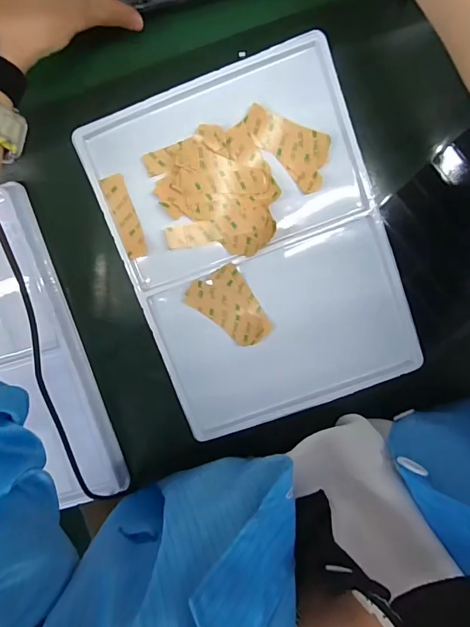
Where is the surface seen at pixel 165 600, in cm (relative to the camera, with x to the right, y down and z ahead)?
(-3.4, 13.8, 20.0)

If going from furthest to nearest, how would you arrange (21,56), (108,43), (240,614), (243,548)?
(108,43), (21,56), (243,548), (240,614)

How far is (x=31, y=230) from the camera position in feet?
1.279

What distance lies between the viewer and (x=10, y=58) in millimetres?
281

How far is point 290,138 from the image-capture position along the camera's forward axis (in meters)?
0.379

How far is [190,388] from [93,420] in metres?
0.103

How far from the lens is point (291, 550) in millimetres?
225

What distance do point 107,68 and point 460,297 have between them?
40.2 centimetres

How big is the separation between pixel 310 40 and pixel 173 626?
429mm

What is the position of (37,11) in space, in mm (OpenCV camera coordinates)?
(-140, -215, 290)

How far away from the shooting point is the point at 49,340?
39.2cm

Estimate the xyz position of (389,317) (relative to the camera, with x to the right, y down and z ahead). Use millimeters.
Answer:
(151, 4, 407)

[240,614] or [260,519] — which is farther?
[260,519]

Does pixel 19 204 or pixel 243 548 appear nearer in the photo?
pixel 243 548

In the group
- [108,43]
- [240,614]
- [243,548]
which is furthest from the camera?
[108,43]

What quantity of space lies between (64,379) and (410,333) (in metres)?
0.340

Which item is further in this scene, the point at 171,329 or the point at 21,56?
the point at 171,329

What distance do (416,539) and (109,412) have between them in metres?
0.312

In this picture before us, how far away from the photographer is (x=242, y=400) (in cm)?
43.3

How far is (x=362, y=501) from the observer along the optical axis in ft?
0.886

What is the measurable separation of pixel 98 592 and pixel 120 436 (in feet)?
0.718

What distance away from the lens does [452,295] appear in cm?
41.1

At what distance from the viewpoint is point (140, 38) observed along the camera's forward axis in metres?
0.378
